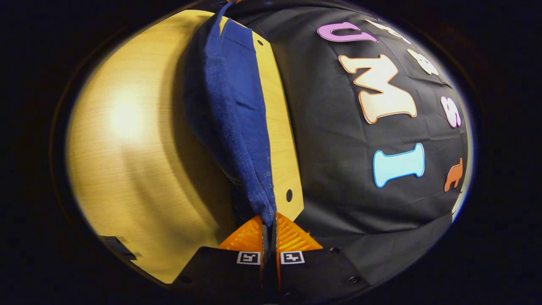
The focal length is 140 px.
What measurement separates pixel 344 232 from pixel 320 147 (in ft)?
1.866

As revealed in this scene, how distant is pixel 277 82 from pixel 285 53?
0.852ft

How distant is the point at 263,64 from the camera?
1.660 ft

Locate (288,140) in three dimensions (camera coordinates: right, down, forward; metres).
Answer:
(0.073, -0.076, 0.600)

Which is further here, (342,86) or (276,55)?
(276,55)

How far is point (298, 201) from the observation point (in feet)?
2.044

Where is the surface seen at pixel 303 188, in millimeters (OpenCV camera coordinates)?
(167, 193, 673)

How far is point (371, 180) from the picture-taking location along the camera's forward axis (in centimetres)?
46.9

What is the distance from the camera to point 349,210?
0.551 meters

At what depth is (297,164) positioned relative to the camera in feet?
2.154

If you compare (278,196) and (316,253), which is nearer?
(316,253)

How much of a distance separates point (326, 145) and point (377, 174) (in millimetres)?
280

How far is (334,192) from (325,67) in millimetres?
671

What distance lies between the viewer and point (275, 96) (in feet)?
1.812

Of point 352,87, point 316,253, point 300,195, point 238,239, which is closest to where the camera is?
point 316,253

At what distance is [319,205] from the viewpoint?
25.37 inches

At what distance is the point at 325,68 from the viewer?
1.538ft
